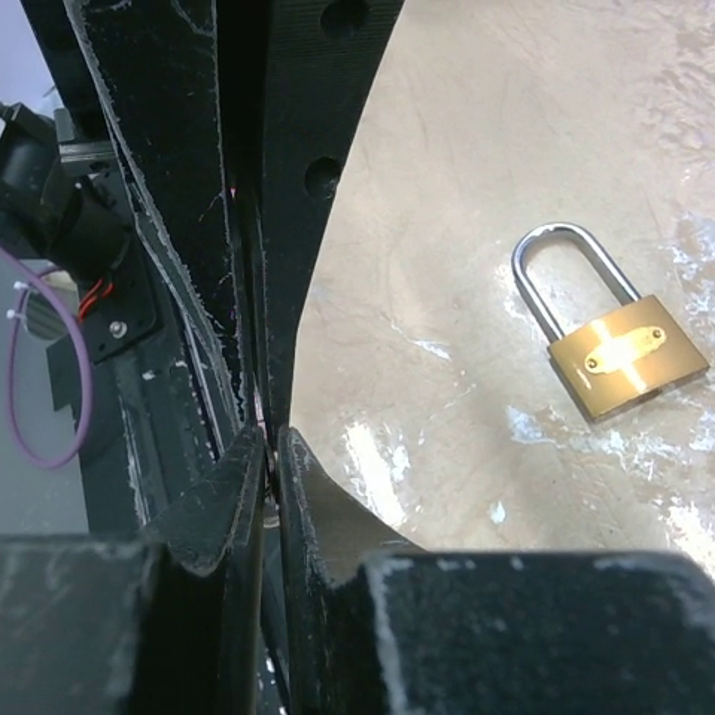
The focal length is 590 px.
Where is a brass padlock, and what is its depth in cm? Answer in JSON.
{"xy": [633, 350], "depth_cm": 28.4}
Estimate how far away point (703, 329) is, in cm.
28.8
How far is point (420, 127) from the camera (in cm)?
41.5
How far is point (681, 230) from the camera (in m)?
0.309
